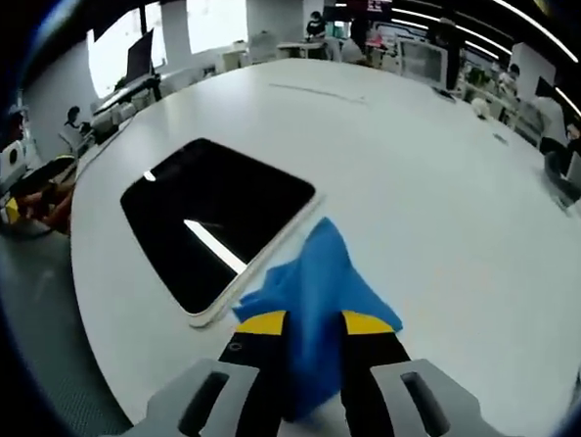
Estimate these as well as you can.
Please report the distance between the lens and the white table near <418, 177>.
0.210 meters

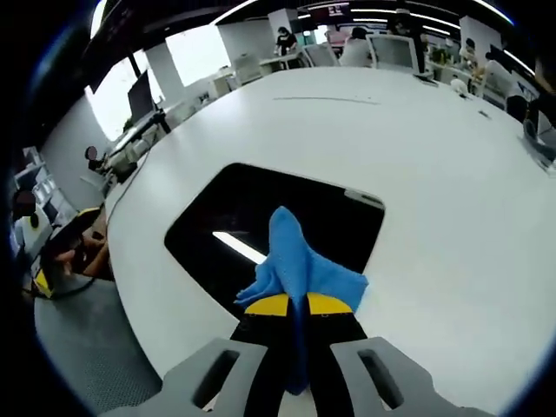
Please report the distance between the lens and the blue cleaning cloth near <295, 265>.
0.115 meters

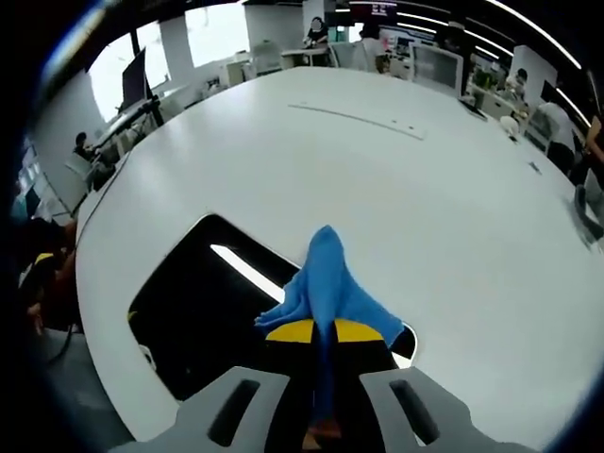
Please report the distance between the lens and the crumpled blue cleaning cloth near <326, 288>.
0.113 meters

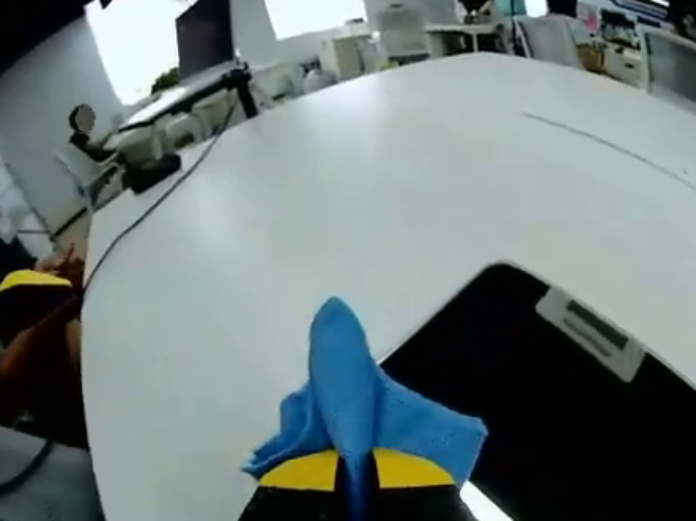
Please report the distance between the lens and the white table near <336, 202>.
0.281 meters

